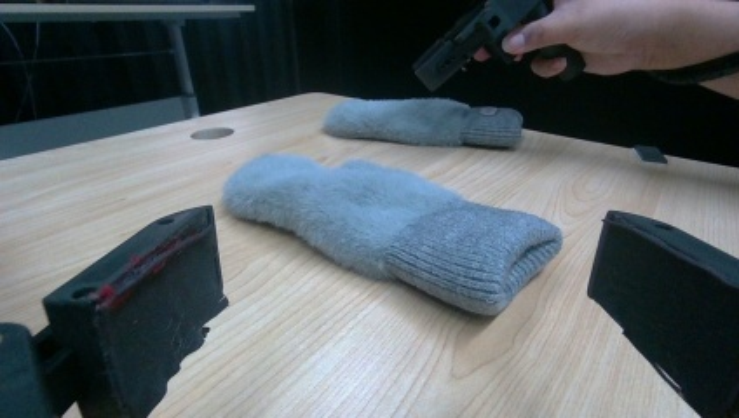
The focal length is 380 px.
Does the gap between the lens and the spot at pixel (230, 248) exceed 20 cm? Yes.
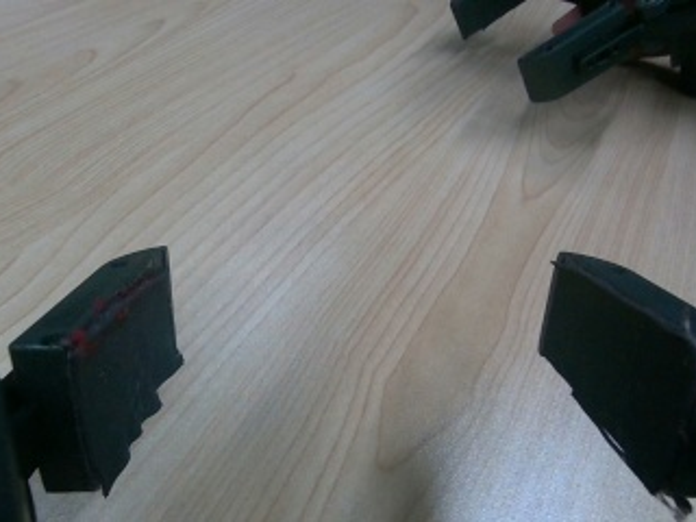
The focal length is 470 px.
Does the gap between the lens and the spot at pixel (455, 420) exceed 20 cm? No.
